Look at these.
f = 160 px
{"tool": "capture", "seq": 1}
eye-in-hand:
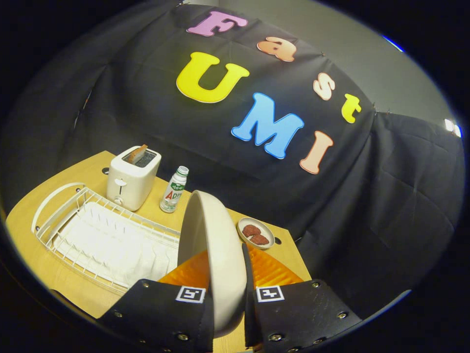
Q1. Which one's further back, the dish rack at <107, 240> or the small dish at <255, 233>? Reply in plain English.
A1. For the dish rack at <107, 240> versus the small dish at <255, 233>, the deeper object is the small dish.

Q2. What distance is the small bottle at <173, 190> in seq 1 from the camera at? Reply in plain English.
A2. The photo places the small bottle at <173, 190> in seq 1 at a depth of 0.481 meters.

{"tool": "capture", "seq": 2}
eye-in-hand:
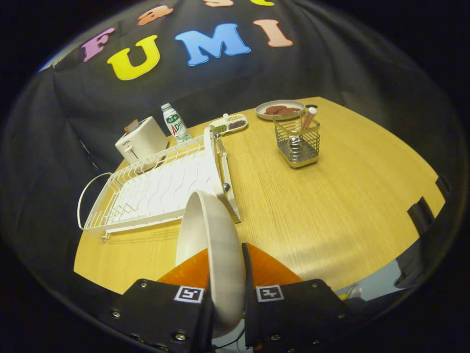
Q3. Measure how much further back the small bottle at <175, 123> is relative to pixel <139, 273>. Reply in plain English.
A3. Subtracting the depth of pixel <139, 273> from that of the small bottle at <175, 123> gives 0.301 meters.

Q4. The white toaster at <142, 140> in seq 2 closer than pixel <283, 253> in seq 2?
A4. no

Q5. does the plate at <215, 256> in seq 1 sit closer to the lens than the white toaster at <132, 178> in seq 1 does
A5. yes

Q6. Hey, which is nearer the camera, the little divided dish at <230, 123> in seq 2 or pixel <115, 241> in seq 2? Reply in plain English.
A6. Of the little divided dish at <230, 123> in seq 2 and pixel <115, 241> in seq 2, the one in front from the camera's view is pixel <115, 241> in seq 2.

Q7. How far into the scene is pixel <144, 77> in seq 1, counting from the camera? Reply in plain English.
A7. The camera is separated from pixel <144, 77> in seq 1 by 0.538 meters.

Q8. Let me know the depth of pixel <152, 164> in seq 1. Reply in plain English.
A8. Seen from the camera, pixel <152, 164> in seq 1 lies at a depth of 0.467 meters.

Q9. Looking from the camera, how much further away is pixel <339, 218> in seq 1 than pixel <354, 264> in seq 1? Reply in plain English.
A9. The extra depth of pixel <339, 218> in seq 1 over pixel <354, 264> in seq 1 is 0.269 meters.

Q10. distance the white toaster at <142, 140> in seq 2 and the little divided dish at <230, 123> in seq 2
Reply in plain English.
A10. In the real scene, the white toaster at <142, 140> in seq 2 and the little divided dish at <230, 123> in seq 2 are separated by 0.328 meters, point to point.

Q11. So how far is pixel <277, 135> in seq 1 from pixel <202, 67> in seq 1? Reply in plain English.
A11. The straight-line distance between pixel <277, 135> in seq 1 and pixel <202, 67> in seq 1 is 0.573 meters.

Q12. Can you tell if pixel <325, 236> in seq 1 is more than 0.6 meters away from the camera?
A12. yes

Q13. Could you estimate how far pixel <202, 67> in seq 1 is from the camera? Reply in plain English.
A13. From where the picture was taken, pixel <202, 67> in seq 1 is about 0.592 meters away.

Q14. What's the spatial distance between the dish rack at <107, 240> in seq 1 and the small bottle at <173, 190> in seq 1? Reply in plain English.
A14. A string stretched from the dish rack at <107, 240> in seq 1 to the small bottle at <173, 190> in seq 1 would measure 0.275 meters.

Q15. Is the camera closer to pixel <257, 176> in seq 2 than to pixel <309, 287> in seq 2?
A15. no

